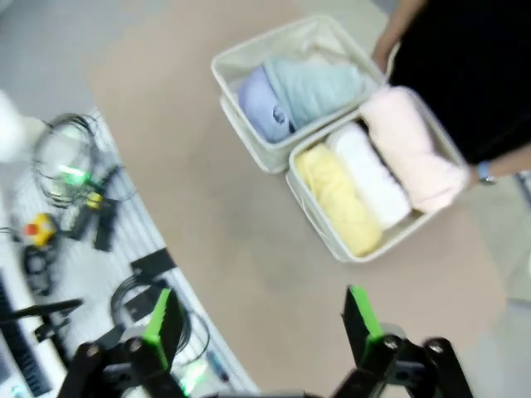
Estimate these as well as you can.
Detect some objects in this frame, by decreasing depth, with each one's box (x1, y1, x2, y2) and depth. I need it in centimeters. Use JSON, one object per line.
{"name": "black coiled cable", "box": [32, 114, 99, 209], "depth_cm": 78.2}
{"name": "black coiled cable", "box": [110, 275, 211, 366], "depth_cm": 73.2}
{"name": "yellow rolled towel", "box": [295, 143, 382, 256], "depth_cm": 53.0}
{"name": "white rolled towel", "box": [326, 123, 412, 229], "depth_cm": 52.4}
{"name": "light blue rolled towel", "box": [264, 57, 376, 130], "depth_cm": 51.4}
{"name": "pink rolled towel", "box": [360, 87, 466, 212], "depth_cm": 45.4}

